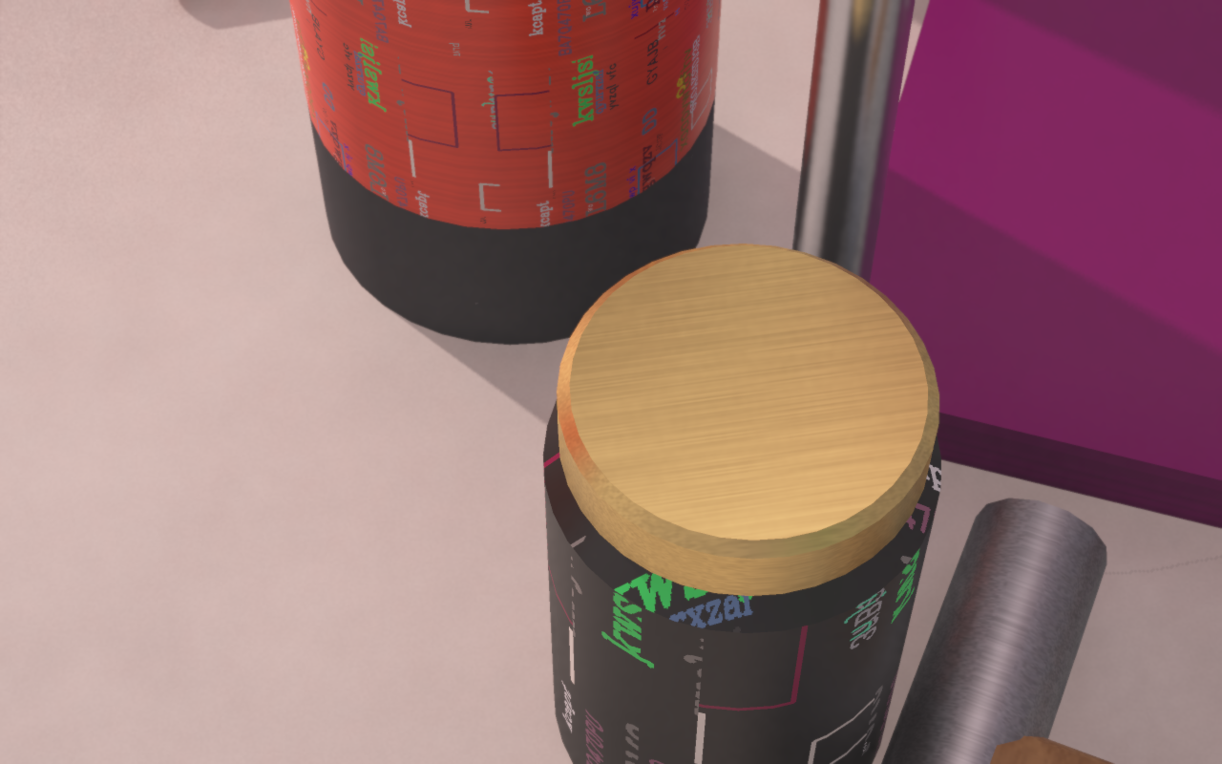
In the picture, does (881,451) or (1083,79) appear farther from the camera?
(1083,79)

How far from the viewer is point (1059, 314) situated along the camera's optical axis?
45.5cm

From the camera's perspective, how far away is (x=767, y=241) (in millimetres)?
488

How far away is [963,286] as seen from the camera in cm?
46.0

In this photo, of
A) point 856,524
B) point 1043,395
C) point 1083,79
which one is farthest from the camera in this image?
point 1083,79

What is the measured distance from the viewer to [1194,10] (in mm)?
506

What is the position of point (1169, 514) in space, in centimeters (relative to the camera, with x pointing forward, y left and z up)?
(44.6, -11.5, -2.7)

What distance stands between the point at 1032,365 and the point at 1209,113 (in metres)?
0.084

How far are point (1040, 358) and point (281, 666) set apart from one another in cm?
16.7

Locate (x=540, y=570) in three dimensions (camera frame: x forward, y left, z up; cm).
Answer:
(43.9, 1.4, -3.8)

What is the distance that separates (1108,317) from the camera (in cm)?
45.5

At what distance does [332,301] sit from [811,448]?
0.180m

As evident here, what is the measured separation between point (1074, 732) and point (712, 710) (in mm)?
99

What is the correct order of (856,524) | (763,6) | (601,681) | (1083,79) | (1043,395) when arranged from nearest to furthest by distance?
(856,524)
(601,681)
(1043,395)
(1083,79)
(763,6)

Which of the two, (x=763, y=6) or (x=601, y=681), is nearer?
(x=601, y=681)

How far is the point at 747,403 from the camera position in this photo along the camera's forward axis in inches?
13.01

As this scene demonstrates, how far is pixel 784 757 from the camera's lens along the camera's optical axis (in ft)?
1.212

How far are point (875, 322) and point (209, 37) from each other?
24.2 centimetres

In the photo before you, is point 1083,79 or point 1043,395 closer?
point 1043,395

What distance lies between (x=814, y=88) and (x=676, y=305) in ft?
0.174

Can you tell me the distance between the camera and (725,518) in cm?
31.9

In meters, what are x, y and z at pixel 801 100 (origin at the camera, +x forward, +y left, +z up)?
(0.512, -0.045, 0.067)

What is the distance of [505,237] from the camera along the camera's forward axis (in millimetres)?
441
